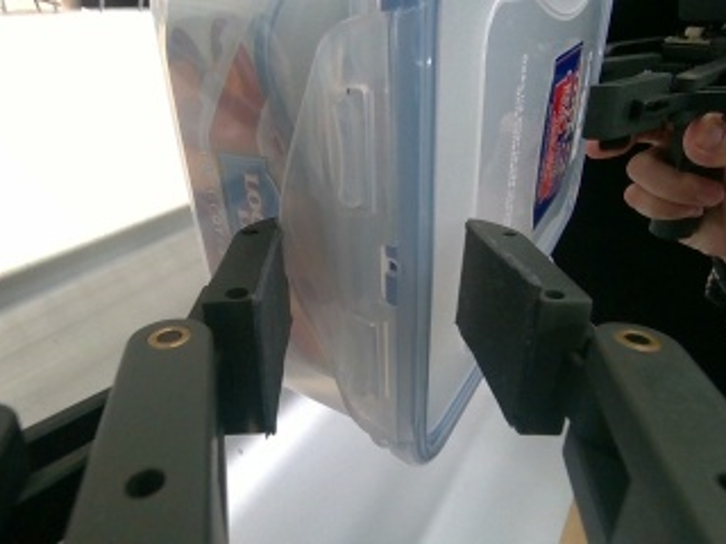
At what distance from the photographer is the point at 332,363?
149 mm

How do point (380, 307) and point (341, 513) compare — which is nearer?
point (380, 307)

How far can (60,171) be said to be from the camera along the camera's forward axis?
447 millimetres

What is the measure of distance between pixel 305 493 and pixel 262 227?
0.879 ft

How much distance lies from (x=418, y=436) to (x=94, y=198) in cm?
40.5

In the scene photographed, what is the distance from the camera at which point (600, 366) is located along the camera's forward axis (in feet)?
0.241

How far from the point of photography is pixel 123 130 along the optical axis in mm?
528

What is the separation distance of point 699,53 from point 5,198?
19.51 inches

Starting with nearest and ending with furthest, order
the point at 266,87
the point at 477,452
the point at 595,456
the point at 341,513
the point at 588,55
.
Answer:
the point at 595,456, the point at 266,87, the point at 588,55, the point at 341,513, the point at 477,452

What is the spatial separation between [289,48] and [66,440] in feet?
0.278

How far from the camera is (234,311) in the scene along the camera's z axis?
3.16 inches

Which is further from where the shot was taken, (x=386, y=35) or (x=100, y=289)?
(x=100, y=289)

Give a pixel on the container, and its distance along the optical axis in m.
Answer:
(373, 171), 0.102 m

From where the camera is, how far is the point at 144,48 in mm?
680

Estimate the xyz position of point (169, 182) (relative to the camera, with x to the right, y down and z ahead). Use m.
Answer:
(-0.196, -0.090, 0.488)

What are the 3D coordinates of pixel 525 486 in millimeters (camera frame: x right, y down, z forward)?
(131, 173, 401)

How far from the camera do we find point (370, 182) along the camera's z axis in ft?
0.338

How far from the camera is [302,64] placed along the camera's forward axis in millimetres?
104
